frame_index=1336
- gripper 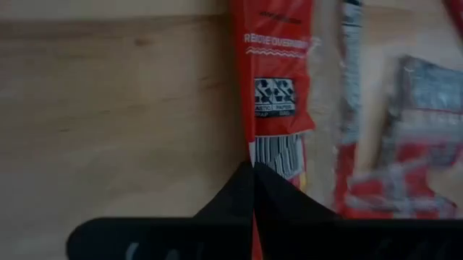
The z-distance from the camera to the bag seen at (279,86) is 4.8 inches.
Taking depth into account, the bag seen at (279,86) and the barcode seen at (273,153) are 1.4 inches apart.
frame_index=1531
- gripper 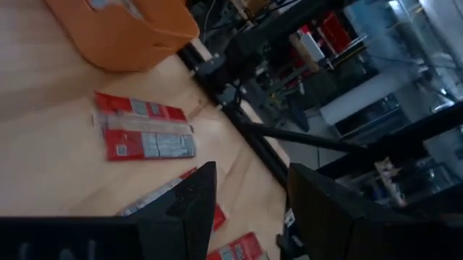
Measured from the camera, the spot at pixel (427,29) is 153.3 inches away.
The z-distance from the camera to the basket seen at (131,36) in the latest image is 12.5 inches.
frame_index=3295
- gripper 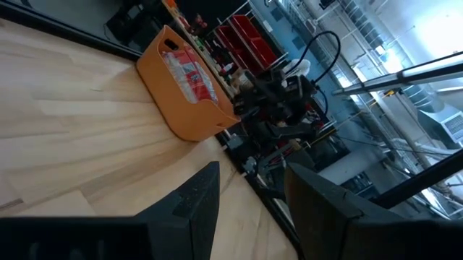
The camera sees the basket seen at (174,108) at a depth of 20.5 inches.
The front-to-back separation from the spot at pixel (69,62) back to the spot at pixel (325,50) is 176.3 inches.
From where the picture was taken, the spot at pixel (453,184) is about 155.0 inches away.
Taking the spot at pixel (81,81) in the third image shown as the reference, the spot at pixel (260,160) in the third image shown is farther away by 16.9 inches.
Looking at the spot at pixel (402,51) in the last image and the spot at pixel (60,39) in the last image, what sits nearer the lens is the spot at pixel (60,39) in the last image.
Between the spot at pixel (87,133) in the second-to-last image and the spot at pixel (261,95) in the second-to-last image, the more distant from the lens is the spot at pixel (261,95) in the second-to-last image.
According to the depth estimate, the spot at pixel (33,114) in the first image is 3.2 inches from the camera.
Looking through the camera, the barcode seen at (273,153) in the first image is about 4.9 inches away.
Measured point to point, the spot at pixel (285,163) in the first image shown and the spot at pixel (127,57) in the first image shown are 3.6 inches apart.
